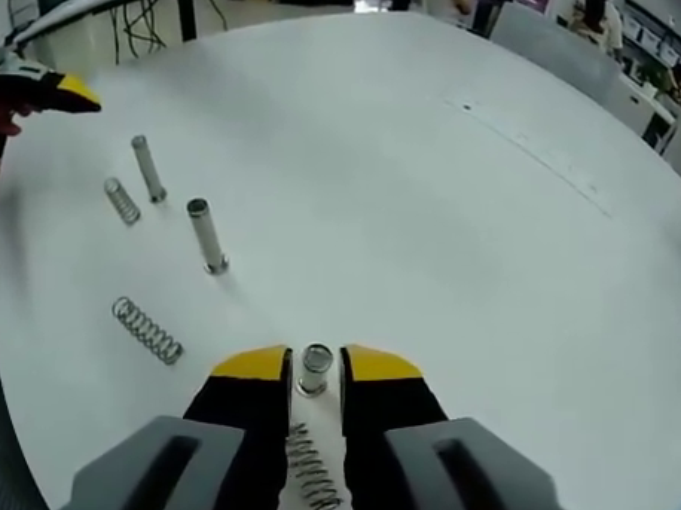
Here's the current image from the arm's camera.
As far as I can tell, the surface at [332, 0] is 362.3 cm from the camera.
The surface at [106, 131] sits 27.5 cm from the camera.
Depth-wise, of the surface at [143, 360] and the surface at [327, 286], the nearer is the surface at [143, 360].
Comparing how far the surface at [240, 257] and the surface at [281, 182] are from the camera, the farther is the surface at [281, 182].
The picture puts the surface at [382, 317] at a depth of 19.2 cm.
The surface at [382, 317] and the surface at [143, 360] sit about 14.7 cm from each other.
